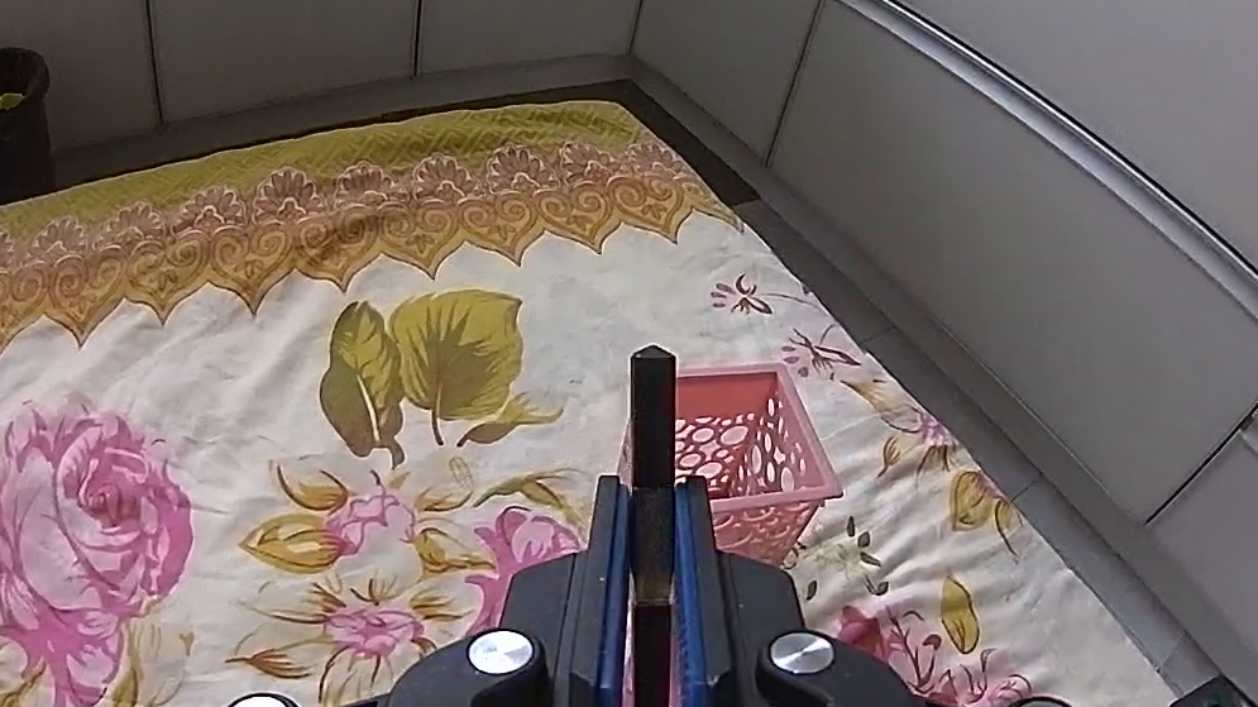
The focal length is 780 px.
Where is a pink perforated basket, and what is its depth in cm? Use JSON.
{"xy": [754, 459], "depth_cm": 36.5}
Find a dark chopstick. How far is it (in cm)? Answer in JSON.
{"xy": [655, 421], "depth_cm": 12.9}
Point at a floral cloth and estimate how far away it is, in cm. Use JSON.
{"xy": [153, 396], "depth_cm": 37.1}
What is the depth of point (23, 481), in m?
0.305
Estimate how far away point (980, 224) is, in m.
0.866
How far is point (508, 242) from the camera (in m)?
0.541
